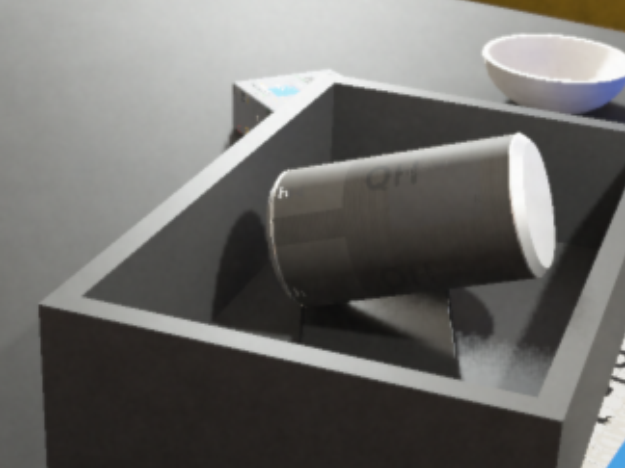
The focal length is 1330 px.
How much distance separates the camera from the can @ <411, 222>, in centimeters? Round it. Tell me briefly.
58 cm from the camera.

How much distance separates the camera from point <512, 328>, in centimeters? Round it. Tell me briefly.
65 cm from the camera.

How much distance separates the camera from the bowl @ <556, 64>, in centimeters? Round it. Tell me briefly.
98 cm from the camera.

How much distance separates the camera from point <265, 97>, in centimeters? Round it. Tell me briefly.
85 cm from the camera.

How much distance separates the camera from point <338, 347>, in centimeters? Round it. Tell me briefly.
61 cm from the camera.

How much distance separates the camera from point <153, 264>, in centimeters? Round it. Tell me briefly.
57 cm from the camera.

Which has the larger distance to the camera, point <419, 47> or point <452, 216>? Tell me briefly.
Farther: point <419, 47>

